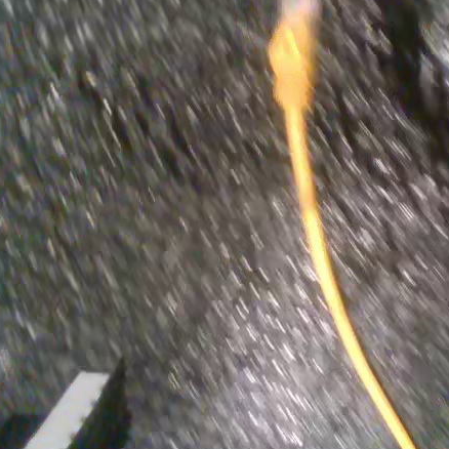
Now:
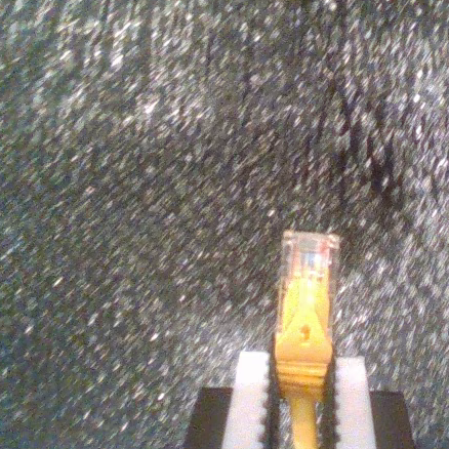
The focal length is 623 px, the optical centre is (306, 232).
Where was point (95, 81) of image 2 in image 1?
out of view
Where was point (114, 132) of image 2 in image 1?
out of view
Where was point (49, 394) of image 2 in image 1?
out of view
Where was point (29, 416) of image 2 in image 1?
out of view
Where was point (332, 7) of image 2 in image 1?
out of view
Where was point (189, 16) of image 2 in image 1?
out of view
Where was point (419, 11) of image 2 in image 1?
out of view
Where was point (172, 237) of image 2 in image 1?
out of view
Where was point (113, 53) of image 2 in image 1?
out of view
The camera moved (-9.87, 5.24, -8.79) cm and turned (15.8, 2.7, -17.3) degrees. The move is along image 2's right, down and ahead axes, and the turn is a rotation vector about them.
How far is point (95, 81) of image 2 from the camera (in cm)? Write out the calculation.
Match in image 1: out of view, so can't triangulate
Estimated depth ≈ 30.4 cm
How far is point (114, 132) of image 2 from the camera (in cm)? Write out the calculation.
Match in image 1: out of view, so can't triangulate
Estimated depth ≈ 30.9 cm
